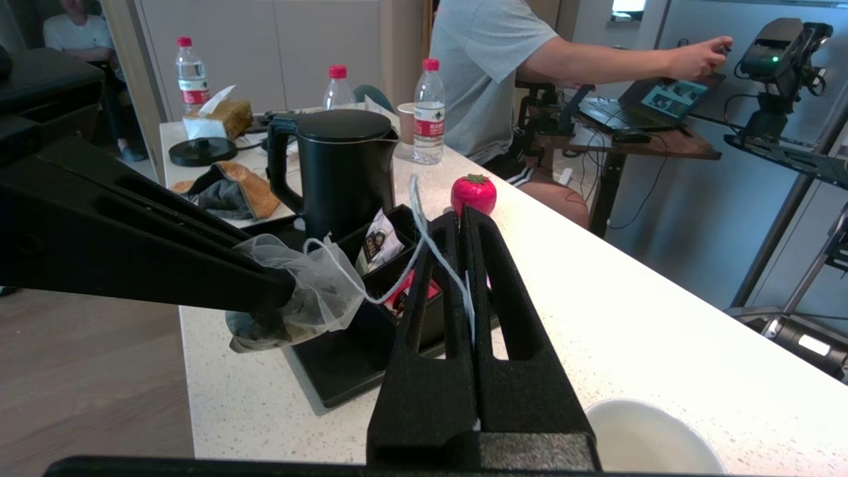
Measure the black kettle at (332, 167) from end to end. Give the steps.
Actual span ≈ 16.5 cm
Endpoints: (331, 233), (334, 110)
Span in the image = sqrt((334 - 331)^2 + (233 - 110)^2) = 123 px
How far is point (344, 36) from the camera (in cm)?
217.8
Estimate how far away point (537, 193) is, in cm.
127.9
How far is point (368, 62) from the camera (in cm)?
230.6
